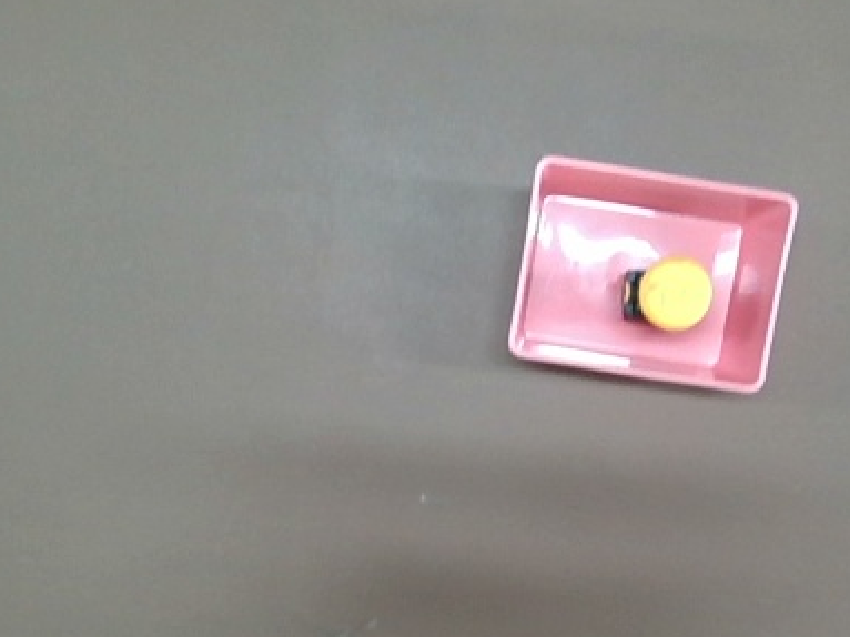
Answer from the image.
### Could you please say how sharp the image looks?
Slightly blurry and soft

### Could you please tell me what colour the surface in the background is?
Grey

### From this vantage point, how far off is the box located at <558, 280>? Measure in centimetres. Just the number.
54.0

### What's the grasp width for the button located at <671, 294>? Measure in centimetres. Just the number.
4.1

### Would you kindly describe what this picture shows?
A pink rectangular tray sits on a plain grey surface, holding a small object with a round yellow top and a black part beside it.

